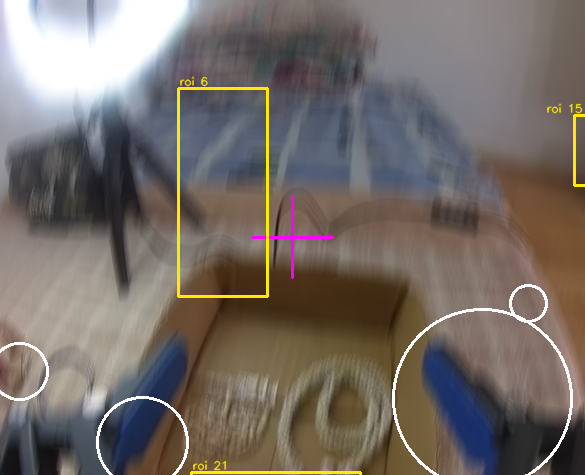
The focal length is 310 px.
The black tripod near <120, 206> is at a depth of 286 mm.
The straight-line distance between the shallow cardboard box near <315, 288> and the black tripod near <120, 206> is 217 mm.
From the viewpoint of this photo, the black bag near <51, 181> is 351 mm away.
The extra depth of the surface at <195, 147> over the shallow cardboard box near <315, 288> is 380 mm.
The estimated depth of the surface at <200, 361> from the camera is 226 mm.
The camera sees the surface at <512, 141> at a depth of 1247 mm.
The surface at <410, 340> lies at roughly 197 mm from the camera.
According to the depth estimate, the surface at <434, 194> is 449 mm from the camera.
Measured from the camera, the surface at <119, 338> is 248 mm away.
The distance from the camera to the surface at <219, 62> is 863 mm.
